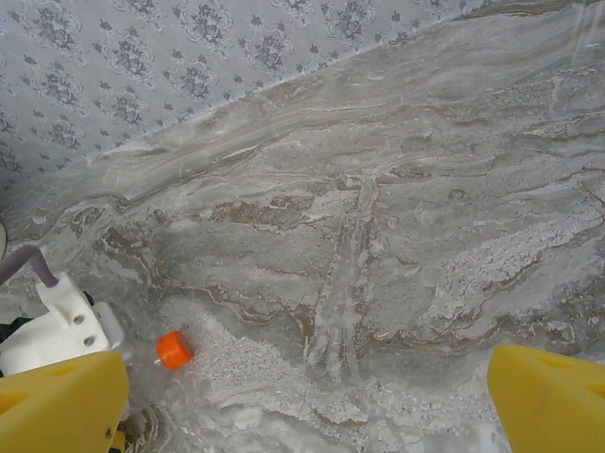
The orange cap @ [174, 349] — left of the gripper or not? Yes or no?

yes

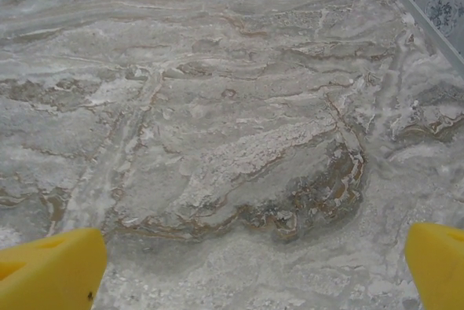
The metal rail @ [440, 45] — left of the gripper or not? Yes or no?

no

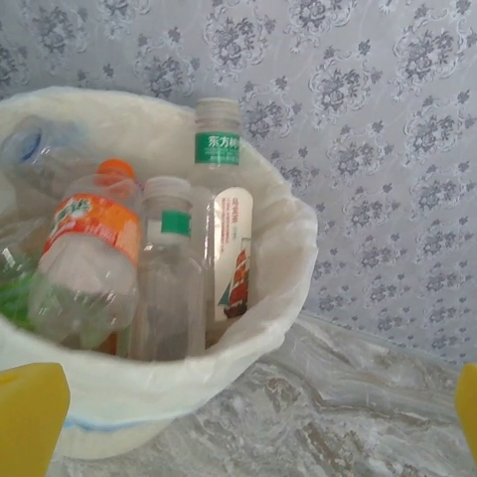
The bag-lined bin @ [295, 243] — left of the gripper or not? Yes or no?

no

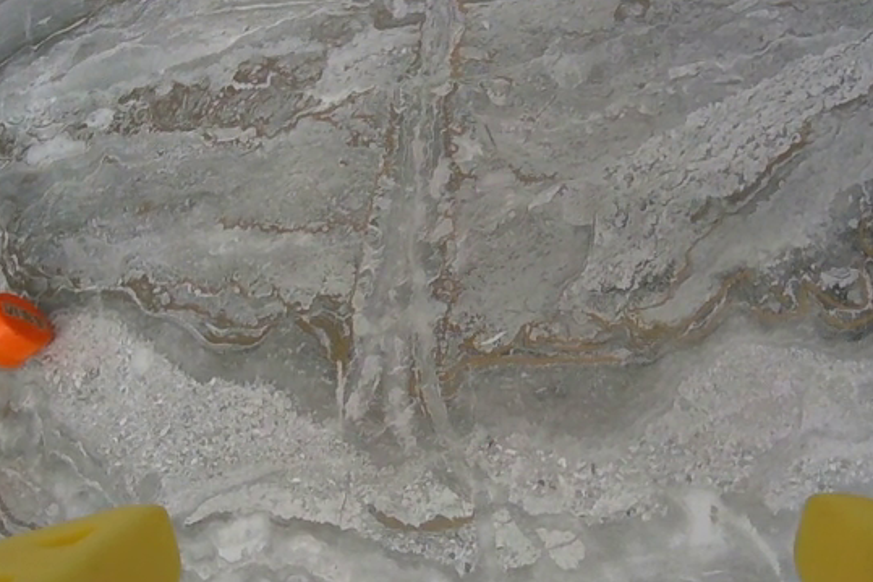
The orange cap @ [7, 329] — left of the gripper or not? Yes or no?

yes

